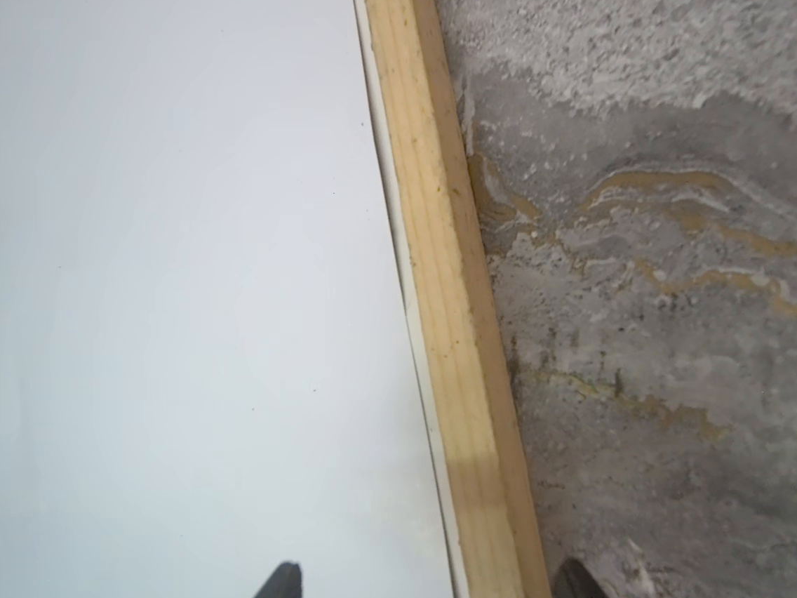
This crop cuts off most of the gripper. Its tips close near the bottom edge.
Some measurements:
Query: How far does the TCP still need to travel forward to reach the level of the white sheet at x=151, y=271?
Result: 11.3 cm
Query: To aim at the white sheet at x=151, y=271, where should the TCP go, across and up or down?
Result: Left by 10.6 cm, up by 2.0 cm
